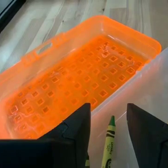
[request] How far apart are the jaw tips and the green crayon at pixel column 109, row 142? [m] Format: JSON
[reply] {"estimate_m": 0.057}
